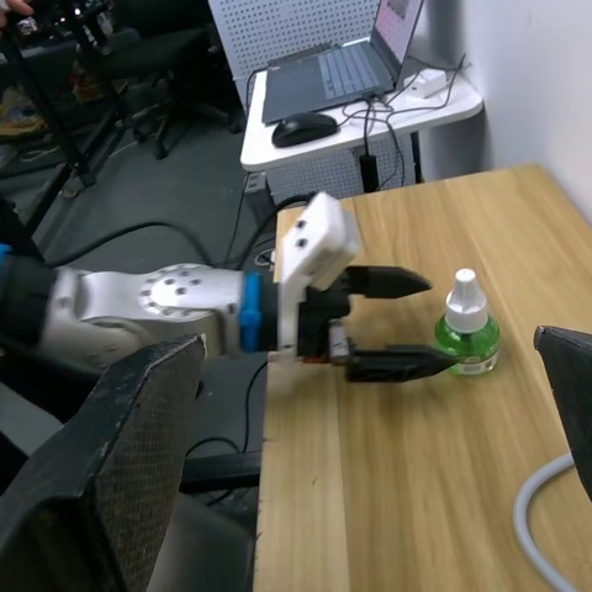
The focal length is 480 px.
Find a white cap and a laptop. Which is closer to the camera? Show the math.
White cap: pixel (468, 302), depth: about 31.0 cm
Laptop: pixel (338, 77), depth: about 90.3 cm
Depths: 31.0 < 90.3
Closer to the camera: white cap
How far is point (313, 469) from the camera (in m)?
0.302
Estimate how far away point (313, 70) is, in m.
0.967
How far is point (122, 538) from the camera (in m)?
0.063
